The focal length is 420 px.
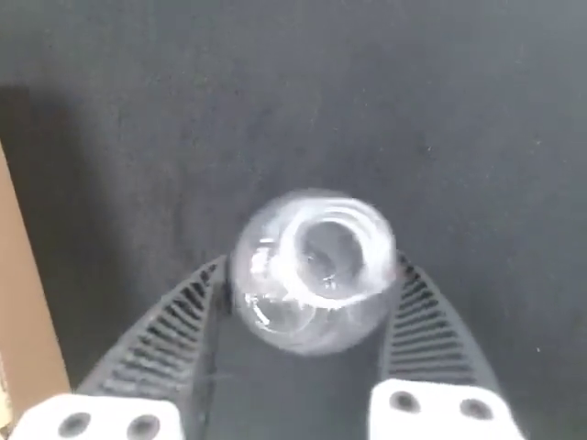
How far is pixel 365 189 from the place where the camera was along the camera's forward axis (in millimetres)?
194

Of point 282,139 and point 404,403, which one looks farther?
point 282,139

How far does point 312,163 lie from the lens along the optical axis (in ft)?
0.641

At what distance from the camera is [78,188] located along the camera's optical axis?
0.184m

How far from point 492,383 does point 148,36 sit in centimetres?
20.0

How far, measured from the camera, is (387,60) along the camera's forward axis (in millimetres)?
209

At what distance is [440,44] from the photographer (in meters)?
0.214

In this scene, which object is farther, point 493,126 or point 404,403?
point 493,126

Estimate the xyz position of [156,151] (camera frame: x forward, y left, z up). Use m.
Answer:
(0.191, 0.060, 0.030)

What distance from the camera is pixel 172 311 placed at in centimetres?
10.8

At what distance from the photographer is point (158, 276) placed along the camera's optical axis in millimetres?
179

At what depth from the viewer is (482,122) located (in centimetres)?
20.5

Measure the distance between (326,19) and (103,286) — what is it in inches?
6.53

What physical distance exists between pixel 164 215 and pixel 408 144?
11.9cm

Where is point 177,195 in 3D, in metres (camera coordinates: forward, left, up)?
(0.187, 0.049, 0.010)

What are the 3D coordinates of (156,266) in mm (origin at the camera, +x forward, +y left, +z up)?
(180, 56, -21)

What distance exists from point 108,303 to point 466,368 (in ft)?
0.466

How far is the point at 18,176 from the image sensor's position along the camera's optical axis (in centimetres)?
18.3

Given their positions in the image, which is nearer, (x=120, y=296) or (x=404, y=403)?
(x=404, y=403)

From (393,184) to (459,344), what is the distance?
4.35 inches

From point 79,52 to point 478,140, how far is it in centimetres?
19.5
